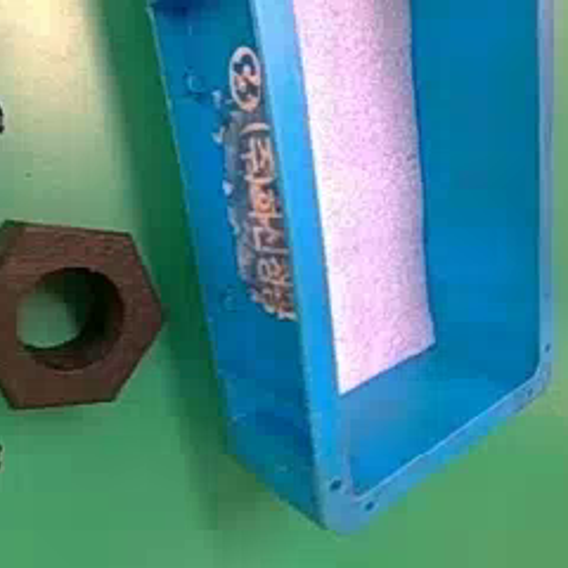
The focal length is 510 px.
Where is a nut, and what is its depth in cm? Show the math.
Pixel: (74, 372)
Endpoints: (59, 228), (59, 405)
Apparent size = 405 - 228 = 177 px
Physical size ≈ 8.4 cm
Depth = focal length × physical size / apparent size = 510 × 8.4 / 177 = 24.2 cm
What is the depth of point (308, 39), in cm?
33.3
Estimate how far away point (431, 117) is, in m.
0.391
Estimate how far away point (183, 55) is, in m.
0.289
